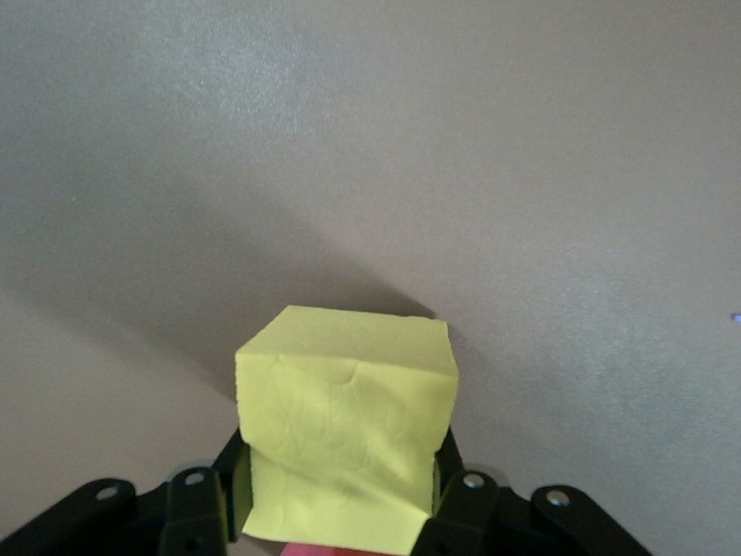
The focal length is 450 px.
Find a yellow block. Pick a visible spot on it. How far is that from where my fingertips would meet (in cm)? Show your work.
Where the fingertips would meet: pixel (345, 452), depth: about 16.4 cm
Yellow block: pixel (345, 393), depth: about 12.7 cm
Forward = object depth - fingertip depth = 12.7 - 16.4 = -3.7 cm
Right of the fingertips: about 0.2 cm
Down from the fingertips: about -3.1 cm
Distance = sqrt(forward^2 + right^2 + down^2) = sqrt((-3.7)^2 + 0.2^2 + (-3.1)^2) = 4.8 cm
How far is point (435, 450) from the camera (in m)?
0.13
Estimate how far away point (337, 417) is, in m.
0.13
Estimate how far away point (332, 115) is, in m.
0.18
